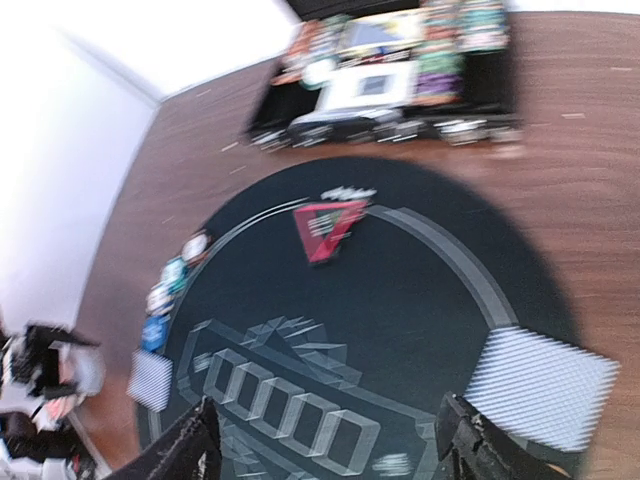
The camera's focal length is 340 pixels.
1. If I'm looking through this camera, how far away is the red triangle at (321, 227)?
~30 cm
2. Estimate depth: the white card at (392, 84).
~30 cm
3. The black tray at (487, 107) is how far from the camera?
~23 cm
